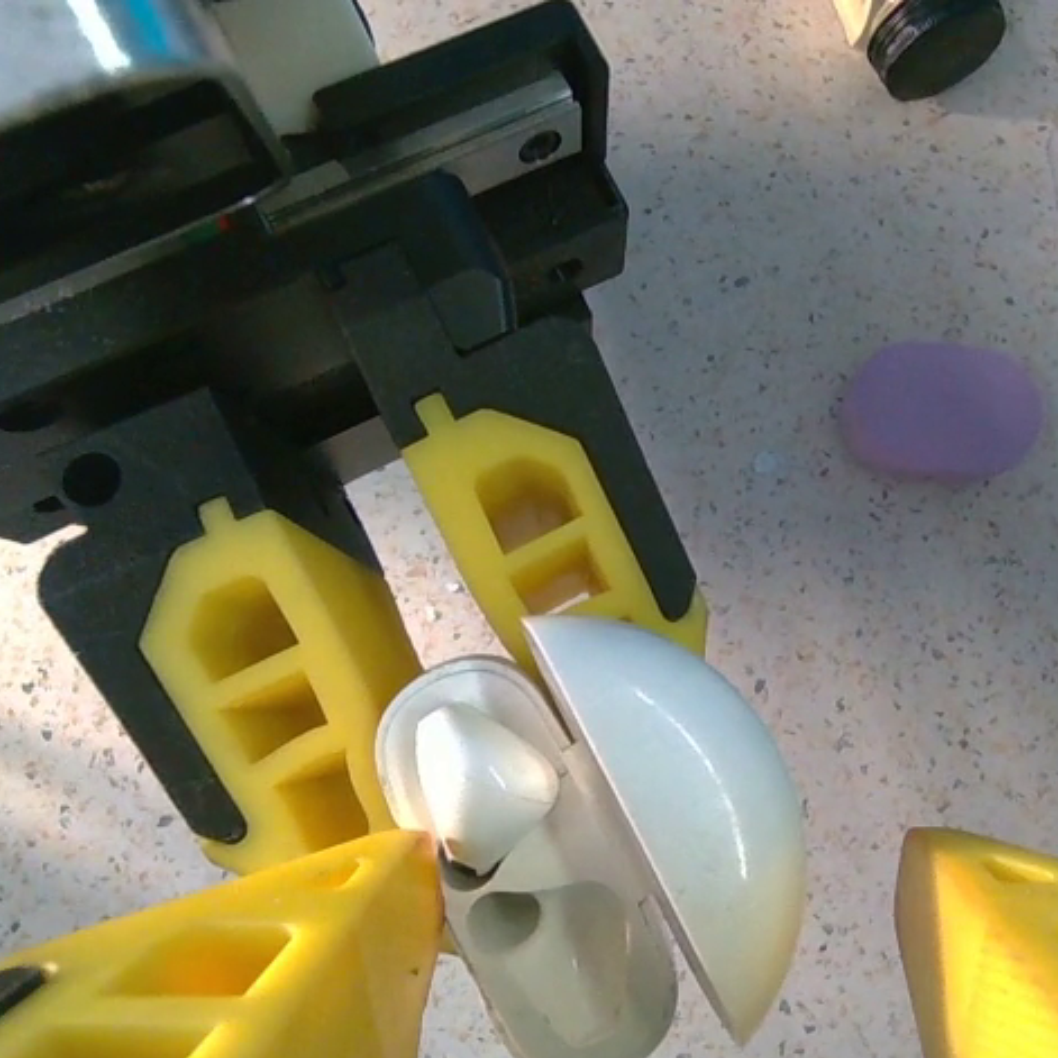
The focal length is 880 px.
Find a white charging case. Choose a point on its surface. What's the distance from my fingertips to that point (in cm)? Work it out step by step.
Where the fingertips would meet: pixel (667, 874), depth ~ 9.3 cm
White charging case: pixel (639, 803), depth ~ 8.7 cm
Ahead = object depth - fingertip depth = 8.7 - 9.3 = -0.6 cm
Right of the fingertips ~ -0.3 cm
Down from the fingertips ~ -0.9 cm
Distance = sqrt(ahead**2 + right**2 + down**2) = sqrt((-0.6)**2 + (-0.3)**2 + (-0.9)**2) = 1.1 cm
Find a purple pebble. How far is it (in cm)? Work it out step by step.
Pixel: (949, 414)
Opposite edges: (841, 413), (1041, 413)
Size in the image = 1041 - 841 = 200 px
Real size ~ 6.1 cm
Depth = focal length * real size / size in the image = 880 * 6.1 / 200 = 26.8 cm
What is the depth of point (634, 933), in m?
0.098
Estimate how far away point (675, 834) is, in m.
0.086
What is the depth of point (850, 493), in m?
0.290
